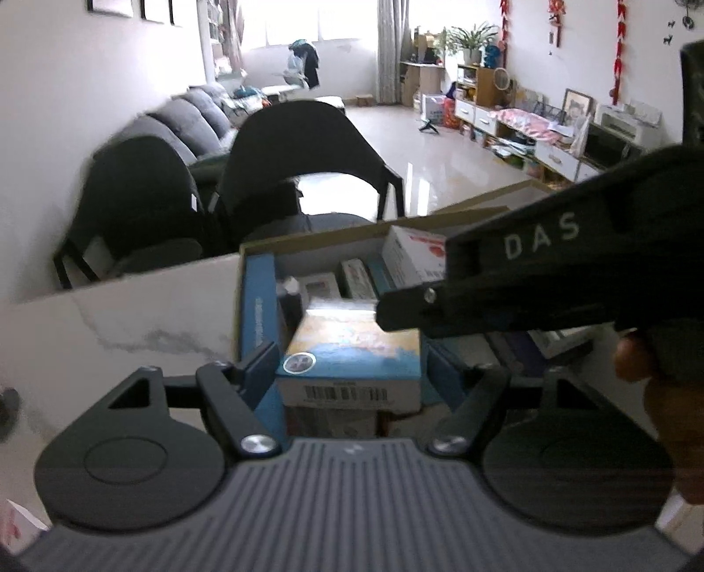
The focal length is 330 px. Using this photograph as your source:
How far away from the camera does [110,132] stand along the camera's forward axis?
1.024 m

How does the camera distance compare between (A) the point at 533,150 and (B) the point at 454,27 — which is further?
(B) the point at 454,27

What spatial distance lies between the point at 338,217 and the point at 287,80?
3.399 m

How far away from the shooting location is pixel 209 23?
246.8cm

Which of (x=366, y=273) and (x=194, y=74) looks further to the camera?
(x=194, y=74)

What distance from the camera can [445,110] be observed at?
3.157m

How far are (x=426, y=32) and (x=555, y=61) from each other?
7.595 feet

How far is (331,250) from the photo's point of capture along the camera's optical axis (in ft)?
0.858

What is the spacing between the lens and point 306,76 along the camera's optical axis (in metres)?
3.458

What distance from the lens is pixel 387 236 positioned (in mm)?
263

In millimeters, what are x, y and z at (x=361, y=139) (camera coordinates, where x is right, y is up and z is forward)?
(21, 396, 917)

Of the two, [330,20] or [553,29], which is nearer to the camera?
[553,29]

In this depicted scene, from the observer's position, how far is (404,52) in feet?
12.389

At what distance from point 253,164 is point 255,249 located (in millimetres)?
734

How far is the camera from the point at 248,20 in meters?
3.129

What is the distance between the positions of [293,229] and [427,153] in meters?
2.027

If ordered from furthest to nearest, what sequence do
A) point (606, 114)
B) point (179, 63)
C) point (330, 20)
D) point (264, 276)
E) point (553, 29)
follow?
point (330, 20) → point (179, 63) → point (553, 29) → point (606, 114) → point (264, 276)

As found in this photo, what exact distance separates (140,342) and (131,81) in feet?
5.444

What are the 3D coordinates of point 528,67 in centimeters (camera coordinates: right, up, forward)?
(148.9, 176.7, 209.9)

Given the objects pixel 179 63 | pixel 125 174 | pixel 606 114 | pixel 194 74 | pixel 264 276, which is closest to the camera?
pixel 264 276

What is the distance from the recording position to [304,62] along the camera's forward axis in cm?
328.4

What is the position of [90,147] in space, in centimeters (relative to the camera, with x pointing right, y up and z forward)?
(-100.9, 48.3, 87.6)

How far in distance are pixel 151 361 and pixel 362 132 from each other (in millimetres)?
3273
